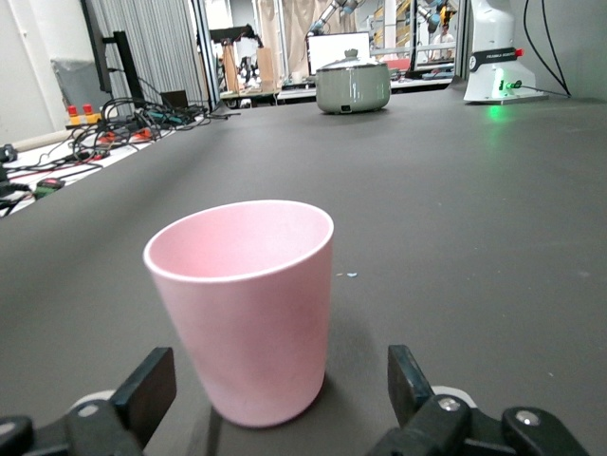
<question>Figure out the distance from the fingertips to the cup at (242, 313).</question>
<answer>55 millimetres</answer>
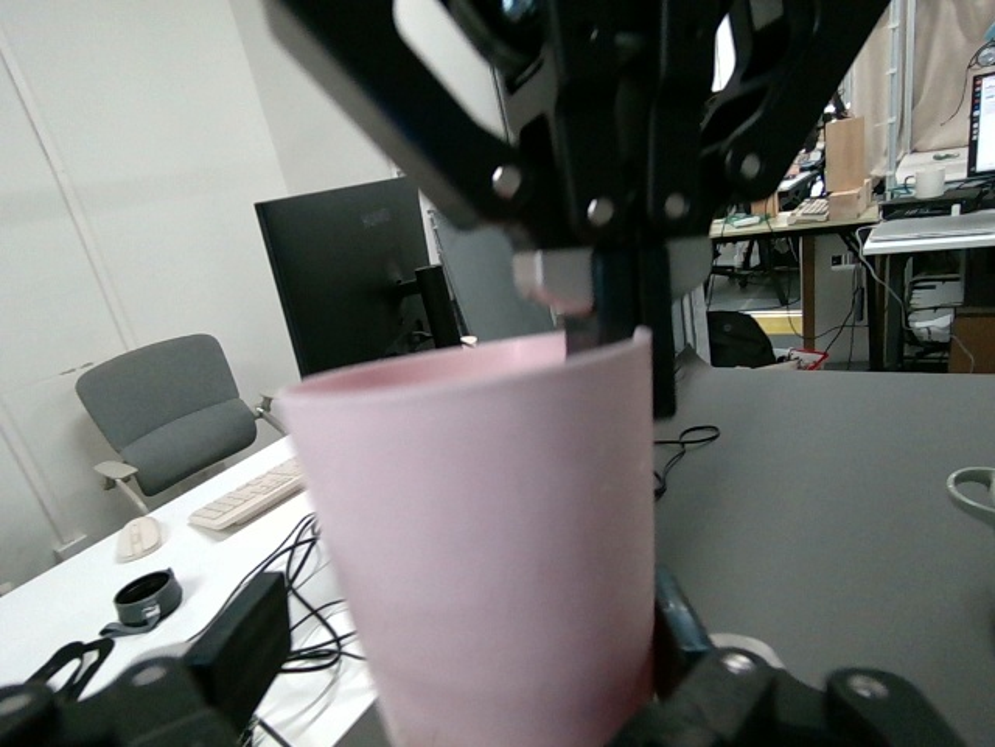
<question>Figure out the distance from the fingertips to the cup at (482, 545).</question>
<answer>77 millimetres</answer>
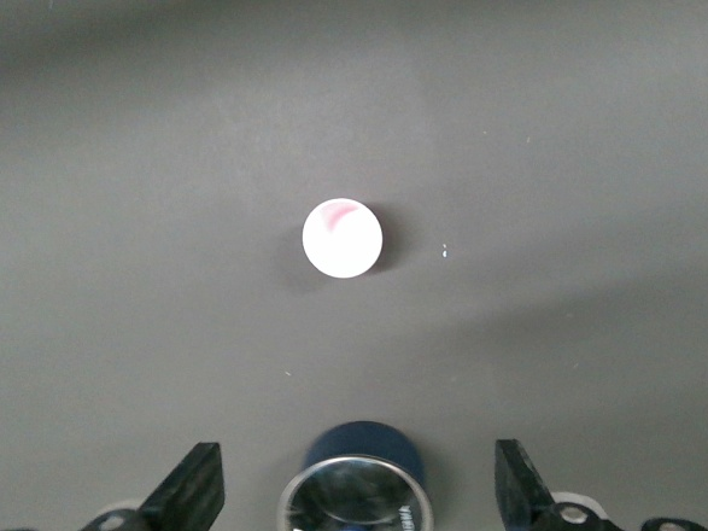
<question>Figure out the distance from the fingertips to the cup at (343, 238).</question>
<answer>335 millimetres</answer>
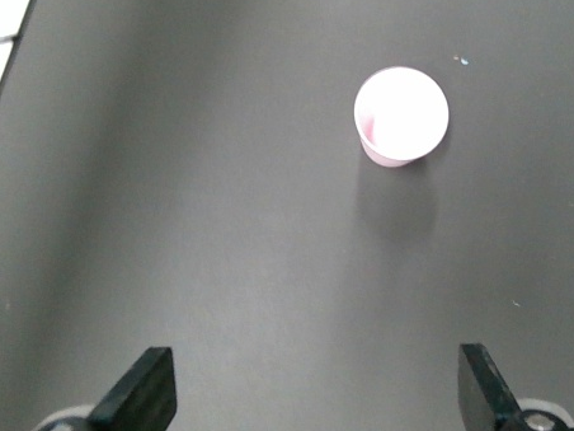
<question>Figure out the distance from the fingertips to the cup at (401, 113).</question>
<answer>303 millimetres</answer>
